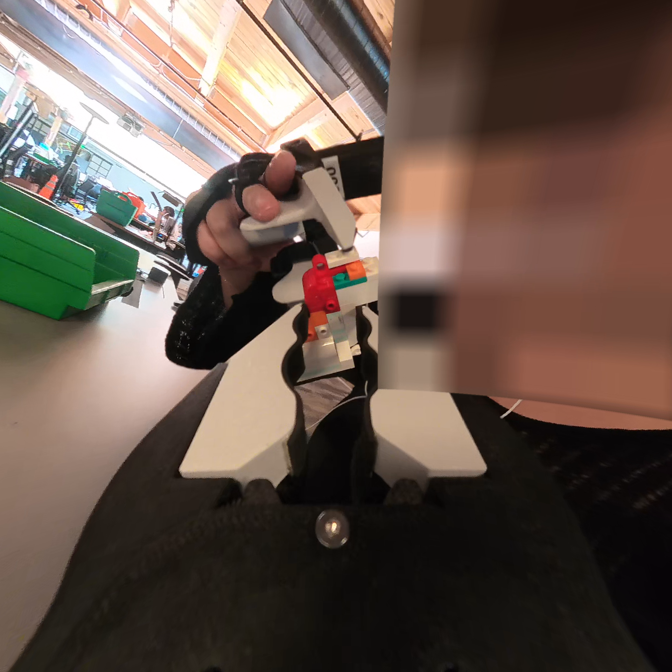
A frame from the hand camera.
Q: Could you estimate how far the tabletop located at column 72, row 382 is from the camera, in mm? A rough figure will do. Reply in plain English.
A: Estimated at 271 millimeters.
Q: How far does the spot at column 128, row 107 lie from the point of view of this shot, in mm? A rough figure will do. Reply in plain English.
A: Looks like 4820 millimeters.
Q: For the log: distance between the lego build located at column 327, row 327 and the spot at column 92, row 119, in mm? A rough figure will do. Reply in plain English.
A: Somewhere around 6604 millimeters.
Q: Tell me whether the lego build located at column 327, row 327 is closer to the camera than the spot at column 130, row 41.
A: Yep
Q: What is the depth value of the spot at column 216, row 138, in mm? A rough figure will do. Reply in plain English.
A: The spot at column 216, row 138 sits about 4982 millimeters away.
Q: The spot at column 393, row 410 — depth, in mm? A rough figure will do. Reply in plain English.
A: 78 millimeters or so.
